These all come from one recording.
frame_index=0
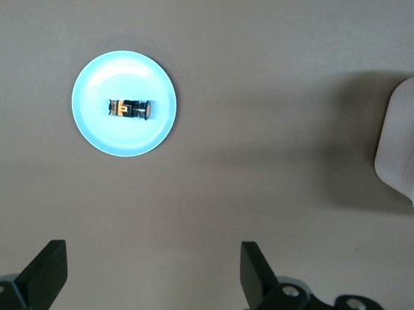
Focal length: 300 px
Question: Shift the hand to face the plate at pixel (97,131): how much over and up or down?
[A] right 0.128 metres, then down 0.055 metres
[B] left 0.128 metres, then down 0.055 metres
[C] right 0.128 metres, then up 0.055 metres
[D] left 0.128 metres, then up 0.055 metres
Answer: D

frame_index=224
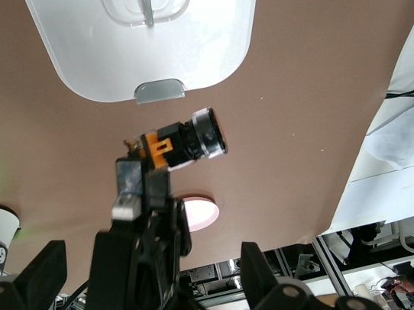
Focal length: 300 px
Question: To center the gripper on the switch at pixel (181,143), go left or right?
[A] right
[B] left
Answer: A

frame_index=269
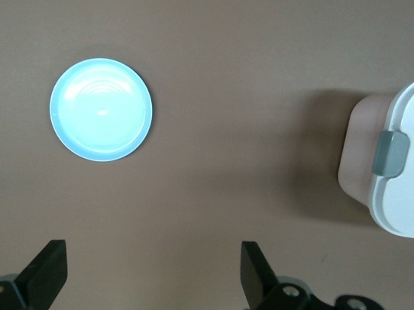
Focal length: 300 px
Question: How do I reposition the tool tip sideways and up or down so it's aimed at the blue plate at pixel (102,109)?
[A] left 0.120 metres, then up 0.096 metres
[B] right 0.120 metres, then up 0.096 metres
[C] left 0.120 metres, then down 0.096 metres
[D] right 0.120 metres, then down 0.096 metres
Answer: A

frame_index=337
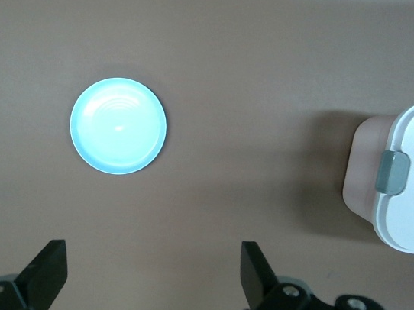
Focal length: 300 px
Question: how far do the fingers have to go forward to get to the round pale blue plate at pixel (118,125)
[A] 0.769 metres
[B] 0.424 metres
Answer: B

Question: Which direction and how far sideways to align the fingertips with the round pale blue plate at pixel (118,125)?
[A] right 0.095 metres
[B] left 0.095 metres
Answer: B

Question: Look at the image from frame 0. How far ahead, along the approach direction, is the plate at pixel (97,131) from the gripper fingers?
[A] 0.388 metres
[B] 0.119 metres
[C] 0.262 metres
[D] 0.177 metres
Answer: A

